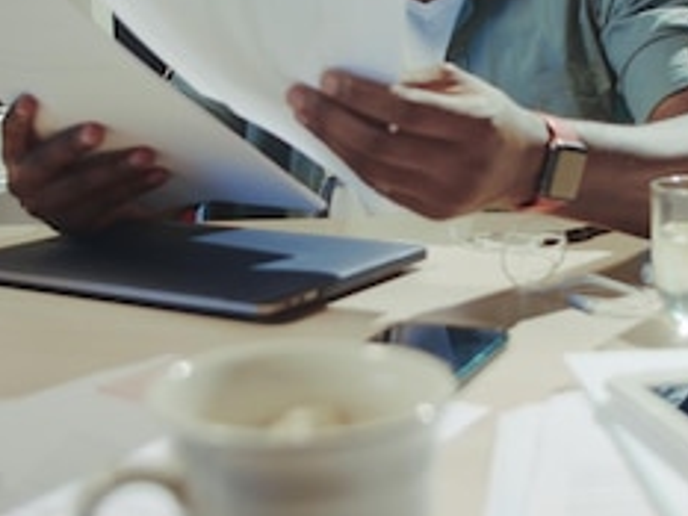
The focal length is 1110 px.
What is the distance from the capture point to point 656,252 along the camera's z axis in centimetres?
84

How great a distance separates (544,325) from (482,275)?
0.59ft

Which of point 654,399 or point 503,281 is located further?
point 503,281

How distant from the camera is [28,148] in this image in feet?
3.58

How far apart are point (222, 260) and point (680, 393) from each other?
20.6 inches

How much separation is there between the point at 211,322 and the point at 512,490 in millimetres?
393

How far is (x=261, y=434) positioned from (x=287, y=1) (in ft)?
1.49

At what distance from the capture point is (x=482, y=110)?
845 mm

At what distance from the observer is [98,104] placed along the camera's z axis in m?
0.98

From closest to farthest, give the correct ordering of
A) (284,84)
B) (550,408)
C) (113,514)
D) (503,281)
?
(113,514), (550,408), (284,84), (503,281)

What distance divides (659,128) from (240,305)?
0.49m

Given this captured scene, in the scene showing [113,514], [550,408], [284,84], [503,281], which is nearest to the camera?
[113,514]

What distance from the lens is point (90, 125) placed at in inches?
40.7

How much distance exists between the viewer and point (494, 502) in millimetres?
538

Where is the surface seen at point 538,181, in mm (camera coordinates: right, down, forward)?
(168, -66, 938)

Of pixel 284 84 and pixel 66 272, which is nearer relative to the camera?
pixel 284 84

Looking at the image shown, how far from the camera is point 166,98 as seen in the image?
35.4 inches

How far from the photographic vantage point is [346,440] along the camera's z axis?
37 centimetres

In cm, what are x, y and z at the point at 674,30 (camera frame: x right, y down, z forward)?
(44, -30, 141)

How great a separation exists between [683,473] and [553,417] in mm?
113

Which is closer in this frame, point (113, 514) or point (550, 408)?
point (113, 514)

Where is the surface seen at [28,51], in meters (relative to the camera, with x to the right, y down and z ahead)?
(-0.26, -0.17, 0.94)

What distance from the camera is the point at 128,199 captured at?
111 centimetres
